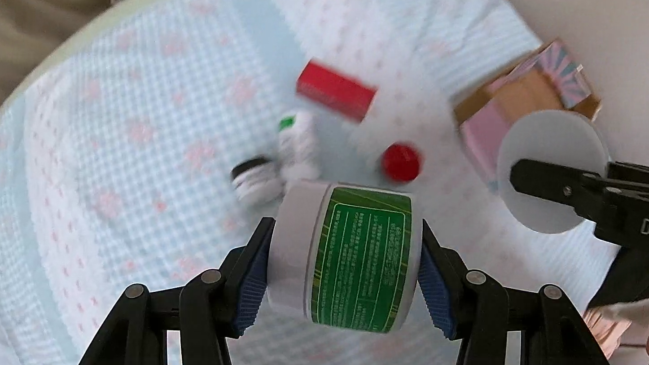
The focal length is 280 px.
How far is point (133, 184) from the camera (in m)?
0.30
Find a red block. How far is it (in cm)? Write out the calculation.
Pixel: (340, 93)
Edges: (300, 75), (369, 106)
Apparent size = √((369 − 300)² + (106 − 75)²) = 76 px
Actual size ≈ 10.0 cm
Distance = focal length × actual size / apparent size = 280 × 10.0 / 76 = 36.8 cm
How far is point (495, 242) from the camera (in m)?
0.37
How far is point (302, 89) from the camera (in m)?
0.37
